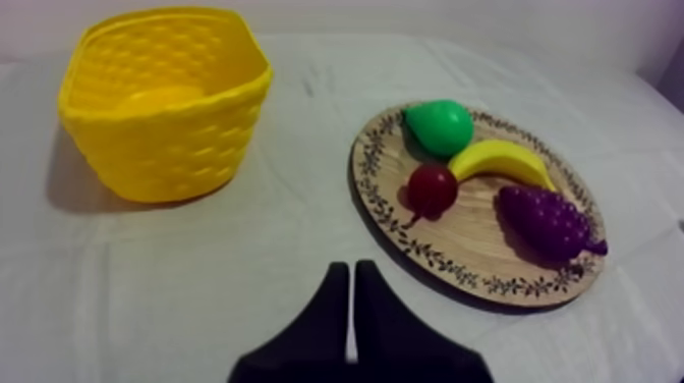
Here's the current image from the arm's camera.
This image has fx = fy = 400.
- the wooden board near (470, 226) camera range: 39.0 cm
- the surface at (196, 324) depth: 27.0 cm
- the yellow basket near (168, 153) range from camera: 29.0 cm
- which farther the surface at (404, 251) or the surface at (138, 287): the surface at (404, 251)
